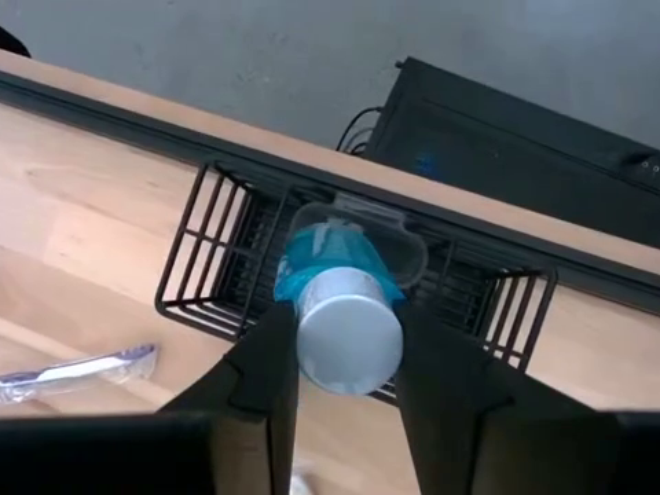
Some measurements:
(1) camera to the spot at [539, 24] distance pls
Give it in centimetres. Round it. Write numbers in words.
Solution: one hundred eight centimetres
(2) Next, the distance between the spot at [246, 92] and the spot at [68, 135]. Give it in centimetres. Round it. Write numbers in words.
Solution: eighty-eight centimetres
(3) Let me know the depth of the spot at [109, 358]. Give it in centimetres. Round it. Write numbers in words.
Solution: twenty-nine centimetres
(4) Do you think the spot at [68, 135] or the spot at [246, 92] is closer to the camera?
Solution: the spot at [68, 135]
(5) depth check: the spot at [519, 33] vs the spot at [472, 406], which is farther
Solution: the spot at [519, 33]
